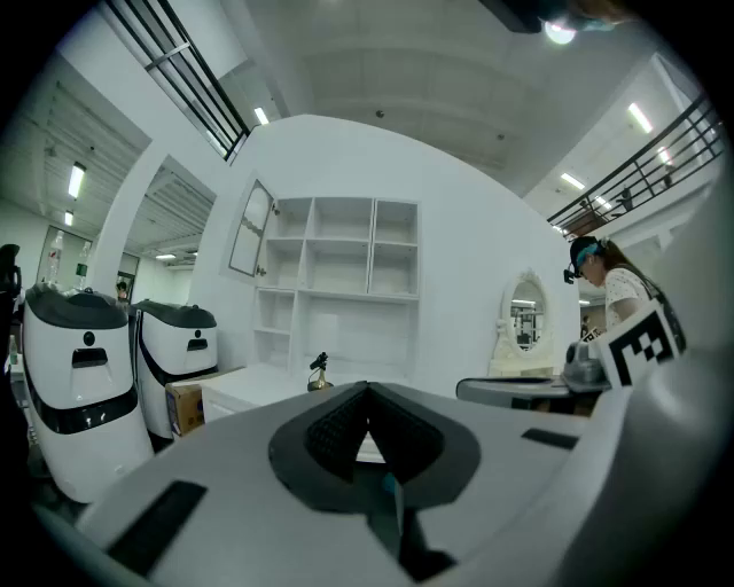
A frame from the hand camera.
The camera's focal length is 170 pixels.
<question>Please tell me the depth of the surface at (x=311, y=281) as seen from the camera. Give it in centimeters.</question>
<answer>109.7 cm</answer>
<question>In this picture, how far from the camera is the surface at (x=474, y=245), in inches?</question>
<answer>45.0 in</answer>
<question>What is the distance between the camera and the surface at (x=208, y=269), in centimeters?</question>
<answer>120.6 cm</answer>
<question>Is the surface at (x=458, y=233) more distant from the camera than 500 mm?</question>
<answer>Yes</answer>
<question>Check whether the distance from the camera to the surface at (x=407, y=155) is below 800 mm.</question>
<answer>No</answer>
